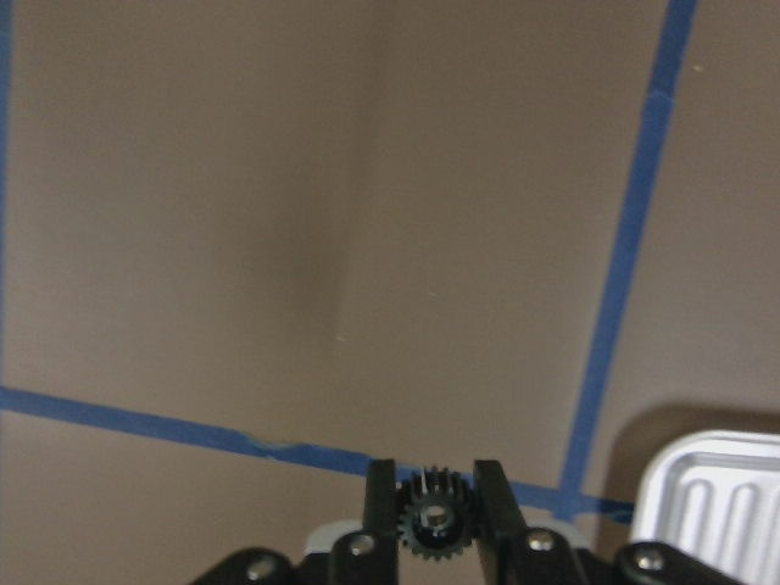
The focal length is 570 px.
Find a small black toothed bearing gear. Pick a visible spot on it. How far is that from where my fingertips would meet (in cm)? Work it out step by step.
Where the fingertips would meet: pixel (434, 496), depth ≈ 16.0 cm
Small black toothed bearing gear: pixel (434, 499), depth ≈ 13.4 cm
Forward = object depth - fingertip depth = 13.4 - 16.0 = -2.6 cm
Right of the fingertips ≈ -0.2 cm
Down from the fingertips ≈ -0.9 cm
Straight-line distance = sqrt(forward^2 + right^2 + down^2) = sqrt((-2.6)^2 + (-0.2)^2 + (-0.9)^2) = 2.8 cm
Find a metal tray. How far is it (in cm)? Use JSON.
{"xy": [708, 502], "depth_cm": 23.8}
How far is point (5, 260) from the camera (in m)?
0.219
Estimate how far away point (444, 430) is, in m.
0.234
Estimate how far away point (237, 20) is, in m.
0.201
